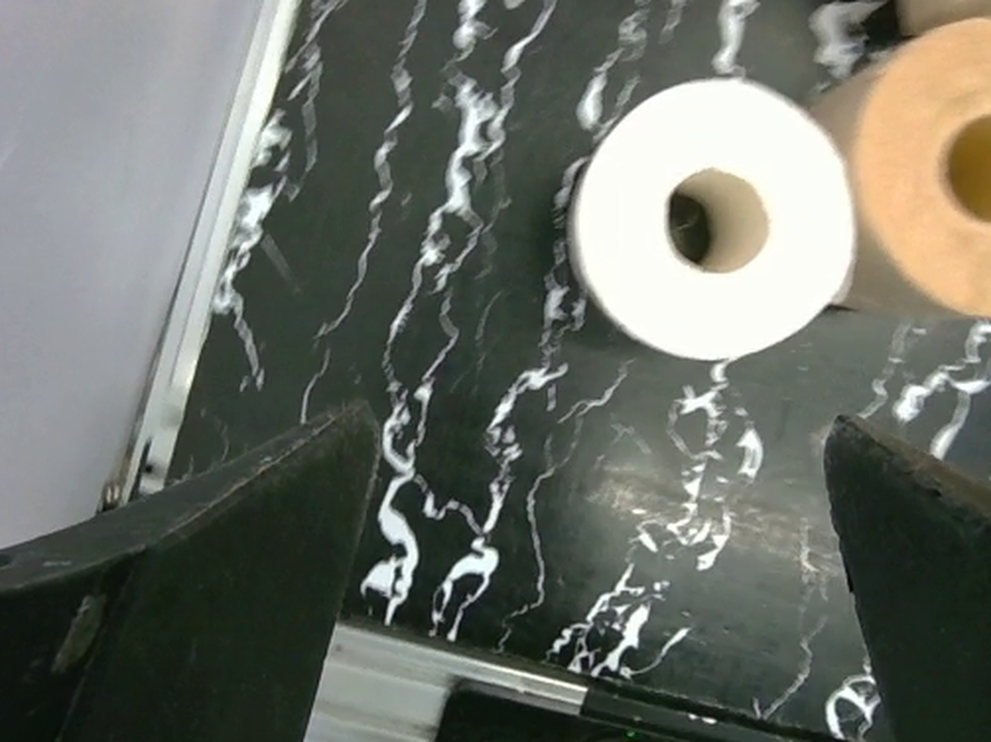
> If a cover slid in from the right edge of the image, would the white paper roll at (722, 142) be hidden after or before the tan roll at (988, 154)? Format: JSON
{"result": "after"}
> Measuring horizontal pixel position from the image's left edge, is the tan roll at (988, 154) farther from that edge than the white paper roll at (722, 142)? Format: JSON
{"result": "yes"}
